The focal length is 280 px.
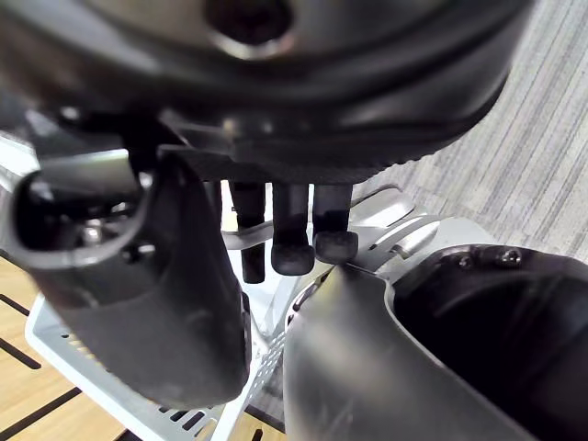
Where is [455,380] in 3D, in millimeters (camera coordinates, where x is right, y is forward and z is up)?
(43, 77, -43)

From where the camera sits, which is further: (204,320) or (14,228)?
(204,320)

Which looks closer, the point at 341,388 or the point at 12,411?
the point at 341,388

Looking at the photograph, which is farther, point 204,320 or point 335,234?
point 335,234

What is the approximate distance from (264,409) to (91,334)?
79.2 cm

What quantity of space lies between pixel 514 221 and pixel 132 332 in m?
0.750

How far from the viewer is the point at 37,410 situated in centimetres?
41.0

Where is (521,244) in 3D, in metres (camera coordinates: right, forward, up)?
(0.489, 0.609, -0.041)

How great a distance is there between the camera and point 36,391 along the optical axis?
43.3cm

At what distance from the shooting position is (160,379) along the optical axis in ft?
0.235

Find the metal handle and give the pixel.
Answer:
(404, 235)

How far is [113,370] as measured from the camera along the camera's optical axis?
0.068 m

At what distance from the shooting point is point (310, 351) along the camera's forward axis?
0.358ft

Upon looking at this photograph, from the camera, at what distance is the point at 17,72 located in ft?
0.134

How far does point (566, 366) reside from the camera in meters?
0.104

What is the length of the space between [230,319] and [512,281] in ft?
0.465

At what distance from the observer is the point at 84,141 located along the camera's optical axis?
0.047 metres

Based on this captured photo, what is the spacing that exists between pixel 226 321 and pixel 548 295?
0.145 meters
